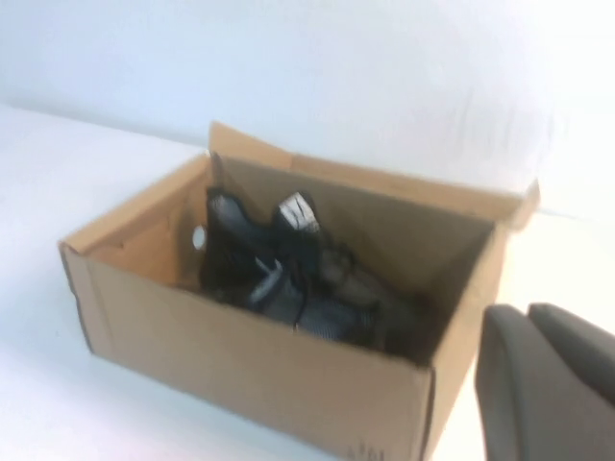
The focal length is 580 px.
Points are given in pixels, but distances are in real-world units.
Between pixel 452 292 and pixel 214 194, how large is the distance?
25.0cm

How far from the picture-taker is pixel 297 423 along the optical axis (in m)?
0.461

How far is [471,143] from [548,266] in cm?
18.6

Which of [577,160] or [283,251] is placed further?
[577,160]

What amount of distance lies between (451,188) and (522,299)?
155 millimetres

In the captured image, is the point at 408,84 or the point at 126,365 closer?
the point at 126,365

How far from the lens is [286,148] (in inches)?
34.65

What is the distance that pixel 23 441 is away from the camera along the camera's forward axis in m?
0.464

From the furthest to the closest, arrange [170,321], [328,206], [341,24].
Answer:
[341,24]
[328,206]
[170,321]

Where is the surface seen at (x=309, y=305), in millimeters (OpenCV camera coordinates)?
(9, 59, 493)

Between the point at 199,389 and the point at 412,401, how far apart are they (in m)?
0.206

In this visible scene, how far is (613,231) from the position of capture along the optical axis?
0.711 meters

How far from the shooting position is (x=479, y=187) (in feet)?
2.521

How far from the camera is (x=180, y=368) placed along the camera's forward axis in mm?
504

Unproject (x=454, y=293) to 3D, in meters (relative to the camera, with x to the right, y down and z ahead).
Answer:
(0.146, 0.053, 0.547)

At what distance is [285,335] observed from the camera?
406 mm

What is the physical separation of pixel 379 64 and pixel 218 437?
49.6cm

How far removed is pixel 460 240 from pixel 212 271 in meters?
0.248

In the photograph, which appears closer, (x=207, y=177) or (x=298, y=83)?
(x=207, y=177)

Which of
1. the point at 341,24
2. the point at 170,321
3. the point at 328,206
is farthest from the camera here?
the point at 341,24

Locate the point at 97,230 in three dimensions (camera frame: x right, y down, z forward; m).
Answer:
(-0.173, -0.006, 0.499)

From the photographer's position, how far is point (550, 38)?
0.633 m

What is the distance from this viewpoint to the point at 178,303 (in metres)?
0.447
